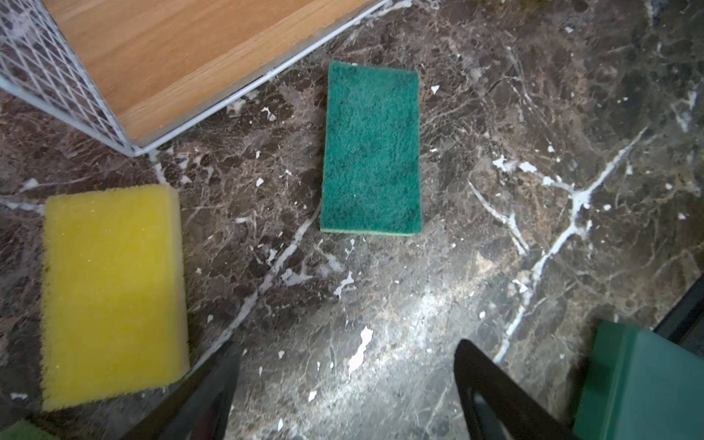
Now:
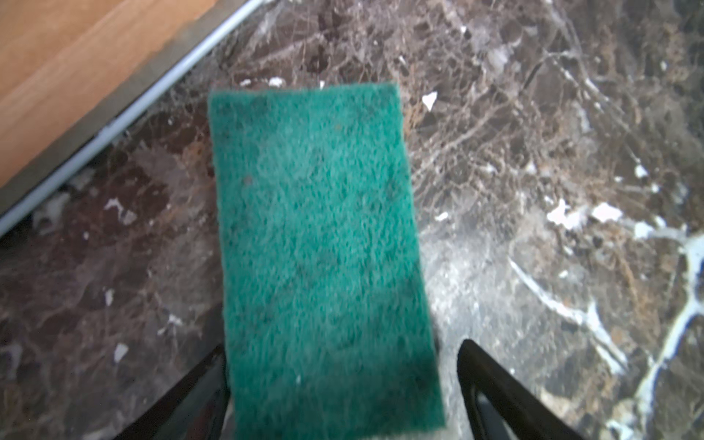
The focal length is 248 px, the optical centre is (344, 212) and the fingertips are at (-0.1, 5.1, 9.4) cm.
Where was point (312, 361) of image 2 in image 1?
[362, 189]
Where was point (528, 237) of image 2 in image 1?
[480, 171]
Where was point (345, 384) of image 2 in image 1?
[376, 202]
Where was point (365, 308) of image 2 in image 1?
[390, 171]
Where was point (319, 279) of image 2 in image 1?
[370, 154]
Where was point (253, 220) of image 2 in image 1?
[343, 121]
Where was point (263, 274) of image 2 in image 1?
[344, 146]
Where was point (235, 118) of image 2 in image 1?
[340, 74]
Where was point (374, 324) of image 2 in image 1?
[393, 179]
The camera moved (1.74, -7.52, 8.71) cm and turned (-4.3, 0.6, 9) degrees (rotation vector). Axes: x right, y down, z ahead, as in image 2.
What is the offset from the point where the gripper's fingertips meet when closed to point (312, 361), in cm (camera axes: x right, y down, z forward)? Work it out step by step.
In image 1: (362, 189)
Lens distortion: small
Corrected for the turn = (362, 189) rotated by (4.3, -0.6, -9) degrees = (354, 168)
Disparity in y = 168 - 361 = -193 px
Pixels from centre = 168 - 212 = -44 px
Depth = (focal length * move down - pixels from centre * move ahead) / disparity = (248 * (-7.52) - (-44) * 8.71) / (-193) = (-1864.96 - (-383.24)) / (-193) = -1481.72 / (-193) = 7.7 cm
Right of the camera ~ -1.0 cm
Down from the camera ~ 4.3 cm
From the fingertips = (right, down, depth) - fingertips = (-1.0, 4.3, 7.7) - (-0.1, 5.1, 9.4) = (-0.9, -0.8, -1.7) cm
Between the fingers? maybe
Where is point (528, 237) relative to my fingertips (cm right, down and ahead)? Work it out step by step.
In image 1: (480, 171)
Lens distortion: small
Corrected for the turn = (480, 171) rotated by (4.3, -0.6, -9) degrees = (469, 131)
Disparity in y = 131 - 237 = -106 px
Pixels from centre = 131 - 212 = -81 px
Depth = (focal length * move down - pixels from centre * move ahead) / disparity = (248 * (-7.52) - (-81) * 8.71) / (-106) = (-1864.96 - (-705.51)) / (-106) = -1159.45 / (-106) = 10.9 cm
Right of the camera = (x - centre x) * depth / focal length = (528 - 344) * 10.9 / 248 = 8.1 cm
Down from the camera = (y - centre y) * depth / focal length = (237 - 212) * 10.9 / 248 = 1.1 cm
From the fingertips = (right, down, depth) - fingertips = (8.1, 1.1, 10.9) - (-0.1, 5.1, 9.4) = (8.2, -4.0, 1.5) cm
Between the fingers? no
